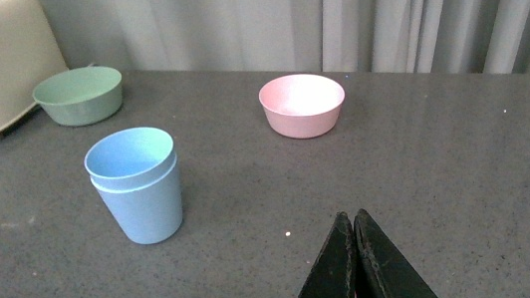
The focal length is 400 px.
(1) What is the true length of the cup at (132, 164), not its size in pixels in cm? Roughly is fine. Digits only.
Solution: 11
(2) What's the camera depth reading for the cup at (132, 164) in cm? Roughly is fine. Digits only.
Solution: 40
